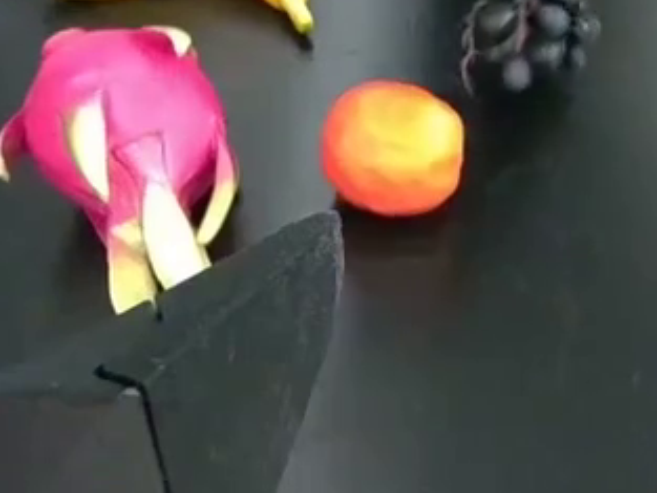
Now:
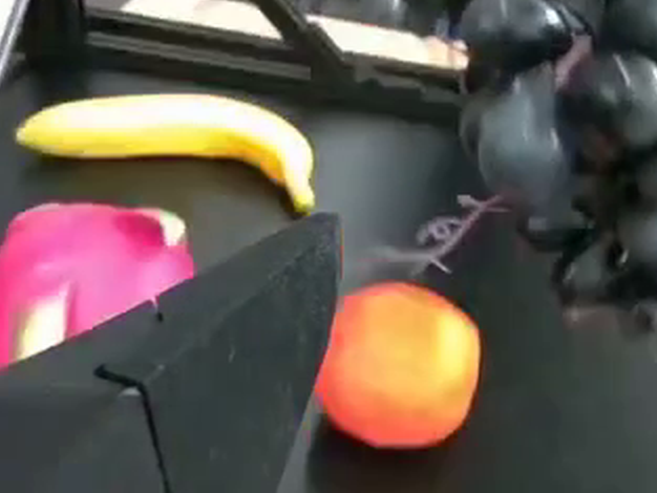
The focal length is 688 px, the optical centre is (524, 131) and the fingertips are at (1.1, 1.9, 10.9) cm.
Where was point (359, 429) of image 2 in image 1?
[365, 200]
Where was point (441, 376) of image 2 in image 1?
[430, 153]
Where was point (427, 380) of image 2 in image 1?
[417, 157]
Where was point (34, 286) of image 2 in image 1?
[74, 95]
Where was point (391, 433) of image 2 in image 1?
[392, 202]
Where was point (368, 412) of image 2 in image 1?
[369, 186]
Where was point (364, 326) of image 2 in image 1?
[358, 117]
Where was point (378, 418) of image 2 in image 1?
[379, 191]
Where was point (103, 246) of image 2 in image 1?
[125, 63]
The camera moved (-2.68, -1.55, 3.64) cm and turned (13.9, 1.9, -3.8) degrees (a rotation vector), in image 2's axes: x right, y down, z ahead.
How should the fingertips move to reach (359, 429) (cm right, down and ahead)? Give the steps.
Match in image 1: (365, 200)
Lens distortion: small
Corrected for the turn = (365, 200) rotated by (-13.9, -1.9, 3.8) degrees = (321, 365)
Disparity in y = 365 - 429 = -64 px
Pixels from centre = 365 - 131 = 234 px
Depth = (focal length * move down - pixels from centre * move ahead) / disparity = (688 * (-1.55) - 234 * 3.64) / (-64) = (-1066.4 - 851.76) / (-64) = -1918.16 / (-64) = 30.0 cm
Right of the camera = (x - centre x) * depth / focal length = (359 - 524) * 30.0 / 688 = -7.2 cm
Down from the camera = (y - centre y) * depth / focal length = (429 - 131) * 30.0 / 688 = 13.0 cm
Offset = (right, down, depth) - fingertips = (-7.2, 13.0, 30.0) - (1.1, 1.9, 10.9) = (-8.3, 11.1, 19.1) cm
Would closing now pinch that exact spot? no
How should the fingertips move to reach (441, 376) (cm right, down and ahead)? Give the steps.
Match in image 1: (430, 153)
Lens distortion: small
Corrected for the turn = (430, 153) rotated by (-13.9, -1.9, 3.8) degrees = (396, 318)
Disparity in y = 318 - 376 = -58 px
Pixels from centre = 318 - 131 = 187 px
Depth = (focal length * move down - pixels from centre * move ahead) / disparity = (688 * (-1.55) - 187 * 3.64) / (-58) = (-1066.4 - 680.68) / (-58) = -1747.08 / (-58) = 30.1 cm
Right of the camera = (x - centre x) * depth / focal length = (441 - 524) * 30.1 / 688 = -3.6 cm
Down from the camera = (y - centre y) * depth / focal length = (376 - 131) * 30.1 / 688 = 10.7 cm
Offset = (right, down, depth) - fingertips = (-3.6, 10.7, 30.1) - (1.1, 1.9, 10.9) = (-4.7, 8.8, 19.2) cm
Would closing now pinch that exact spot? no
